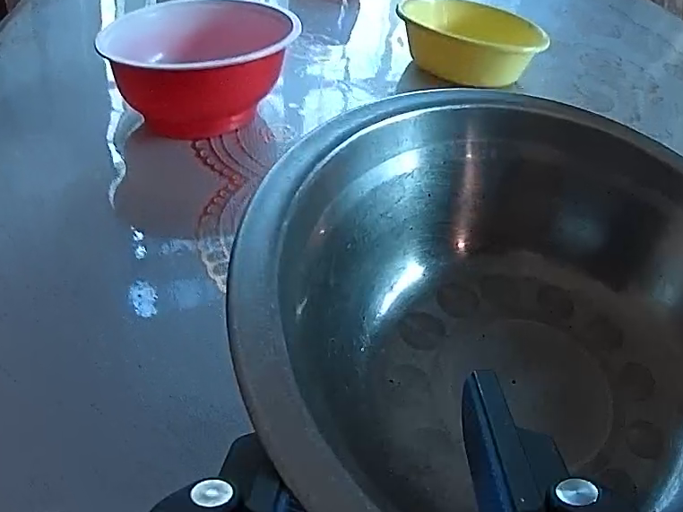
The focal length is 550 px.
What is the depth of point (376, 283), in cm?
16.9
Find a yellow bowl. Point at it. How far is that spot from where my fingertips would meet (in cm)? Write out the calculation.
Where the fingertips would meet: pixel (388, 384), depth ≈ 13.1 cm
Yellow bowl: pixel (471, 42), depth ≈ 34.8 cm
Ahead = object depth − fingertip depth = 34.8 − 13.1 = 21.7 cm
Right of the fingertips ≈ 5.5 cm
Down from the fingertips ≈ -16.6 cm
Distance = √(ahead² + right² + down²) = √(21.7² + 5.5² + (-16.6)²) = 27.9 cm
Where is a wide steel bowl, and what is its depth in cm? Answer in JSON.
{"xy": [485, 262], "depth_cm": 18.6}
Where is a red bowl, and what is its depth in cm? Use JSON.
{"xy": [198, 65], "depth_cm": 23.8}
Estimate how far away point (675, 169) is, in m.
0.173
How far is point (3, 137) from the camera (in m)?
0.266
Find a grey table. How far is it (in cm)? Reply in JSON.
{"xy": [19, 298], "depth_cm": 18.4}
